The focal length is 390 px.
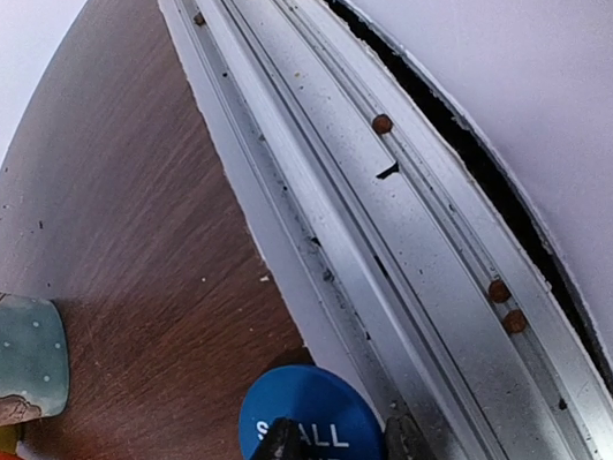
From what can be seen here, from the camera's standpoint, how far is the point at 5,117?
340mm

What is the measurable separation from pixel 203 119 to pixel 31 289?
0.688 ft

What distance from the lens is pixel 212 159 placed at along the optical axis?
13.4cm

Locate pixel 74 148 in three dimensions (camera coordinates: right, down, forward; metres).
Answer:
(-0.150, -0.052, 0.219)

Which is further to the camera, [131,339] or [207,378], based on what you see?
[131,339]

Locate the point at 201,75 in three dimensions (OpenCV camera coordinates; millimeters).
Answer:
(-45, -65, 153)

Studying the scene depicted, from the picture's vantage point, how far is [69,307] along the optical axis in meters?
0.191

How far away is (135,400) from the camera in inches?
5.71

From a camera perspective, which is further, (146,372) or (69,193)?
(69,193)

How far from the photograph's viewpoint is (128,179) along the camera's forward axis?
0.547 ft

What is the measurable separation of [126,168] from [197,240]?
0.068 m

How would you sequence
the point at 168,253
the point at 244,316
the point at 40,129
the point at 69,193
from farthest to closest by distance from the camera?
the point at 40,129 → the point at 69,193 → the point at 168,253 → the point at 244,316

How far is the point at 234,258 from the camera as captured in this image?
0.396 feet

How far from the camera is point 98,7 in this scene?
260 mm

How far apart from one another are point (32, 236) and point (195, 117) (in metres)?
0.204

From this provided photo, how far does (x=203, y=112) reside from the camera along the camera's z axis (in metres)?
0.142

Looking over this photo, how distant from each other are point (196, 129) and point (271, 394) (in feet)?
0.327

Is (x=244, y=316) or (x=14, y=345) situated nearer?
(x=244, y=316)

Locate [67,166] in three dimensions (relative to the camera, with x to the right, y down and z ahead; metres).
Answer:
(-0.157, -0.041, 0.222)

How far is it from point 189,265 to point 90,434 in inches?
5.03

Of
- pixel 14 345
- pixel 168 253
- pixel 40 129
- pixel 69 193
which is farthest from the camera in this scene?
pixel 40 129

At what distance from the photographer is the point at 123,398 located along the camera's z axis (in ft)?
0.494

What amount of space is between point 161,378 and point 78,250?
0.326 ft
